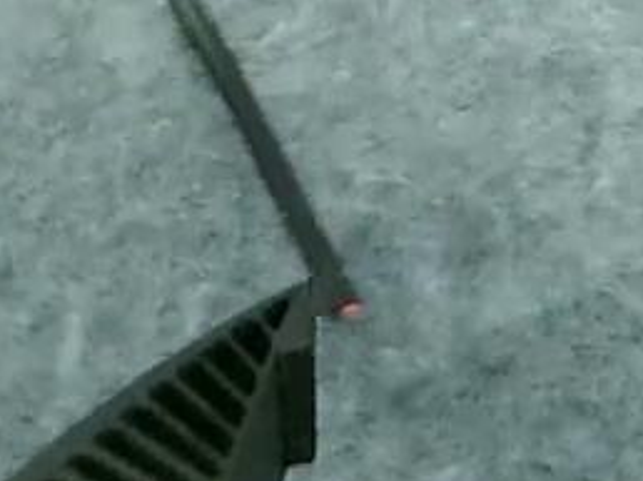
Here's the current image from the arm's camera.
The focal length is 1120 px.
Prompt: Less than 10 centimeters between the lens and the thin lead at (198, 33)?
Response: no

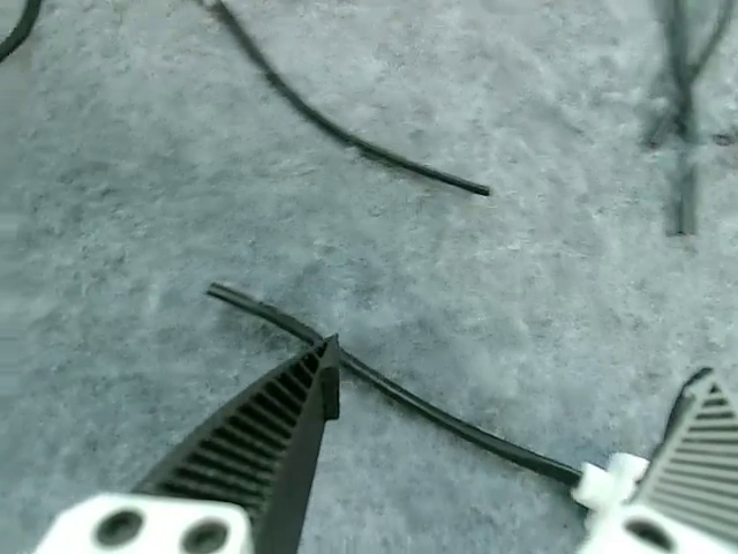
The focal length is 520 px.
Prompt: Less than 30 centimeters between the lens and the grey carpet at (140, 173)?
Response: yes

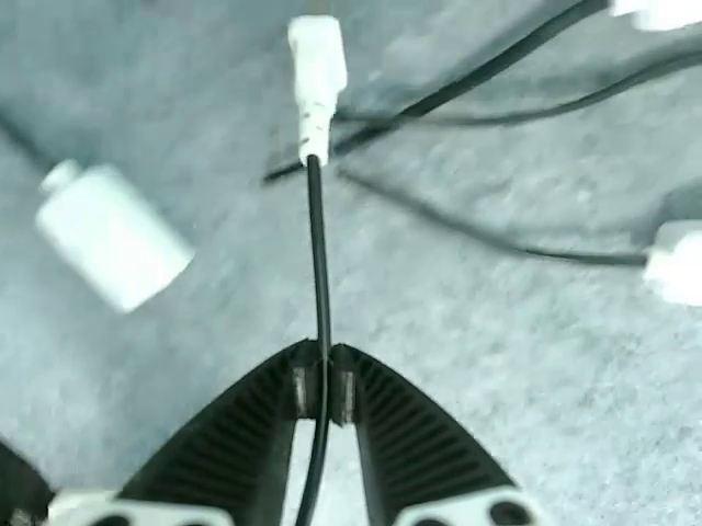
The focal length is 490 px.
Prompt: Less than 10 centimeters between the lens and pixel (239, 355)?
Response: no

